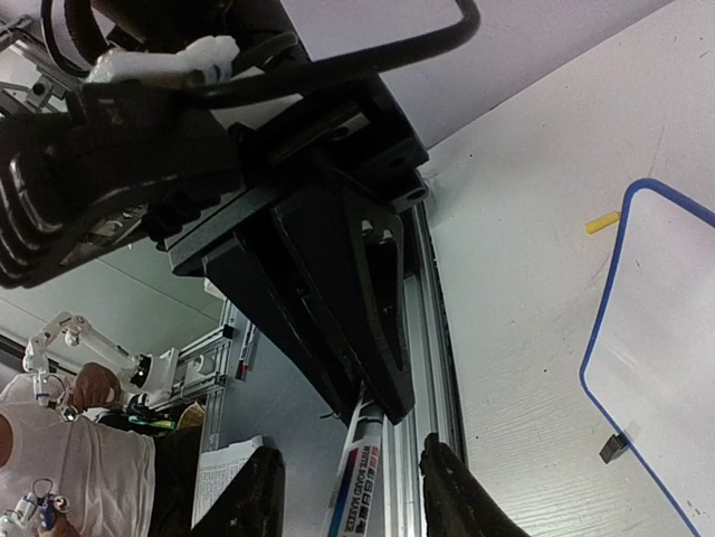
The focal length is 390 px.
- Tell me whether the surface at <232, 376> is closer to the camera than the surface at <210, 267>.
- No.
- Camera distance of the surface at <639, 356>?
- About 208mm.
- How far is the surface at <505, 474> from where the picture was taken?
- About 322mm.
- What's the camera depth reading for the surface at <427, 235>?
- About 558mm.
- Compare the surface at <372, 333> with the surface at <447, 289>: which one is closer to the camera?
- The surface at <372, 333>.
